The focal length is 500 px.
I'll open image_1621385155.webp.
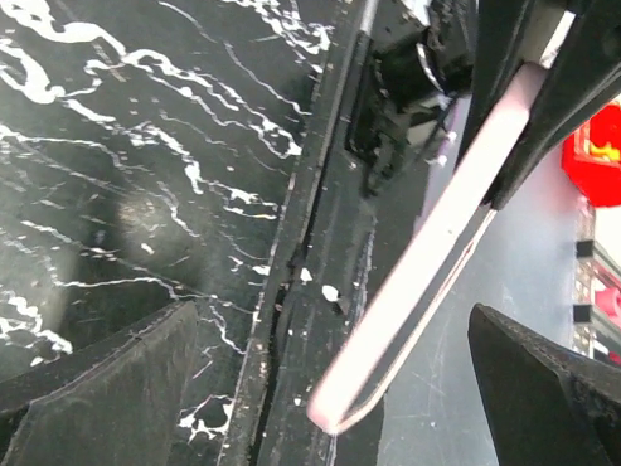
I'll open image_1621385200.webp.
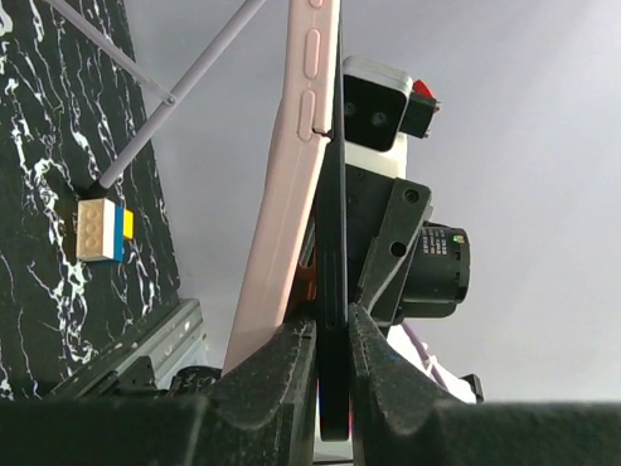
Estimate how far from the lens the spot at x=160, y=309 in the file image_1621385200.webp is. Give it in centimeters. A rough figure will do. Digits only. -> 72
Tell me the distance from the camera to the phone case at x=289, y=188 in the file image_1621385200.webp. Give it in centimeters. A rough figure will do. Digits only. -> 12
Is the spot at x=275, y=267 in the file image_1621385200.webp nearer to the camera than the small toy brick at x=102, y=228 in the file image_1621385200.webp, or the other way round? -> spot at x=275, y=267 in the file image_1621385200.webp
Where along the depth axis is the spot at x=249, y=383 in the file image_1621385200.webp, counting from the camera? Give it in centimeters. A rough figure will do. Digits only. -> 8
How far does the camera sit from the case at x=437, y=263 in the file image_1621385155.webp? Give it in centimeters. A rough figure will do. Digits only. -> 16
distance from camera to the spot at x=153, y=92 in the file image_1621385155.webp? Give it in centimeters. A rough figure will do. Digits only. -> 33
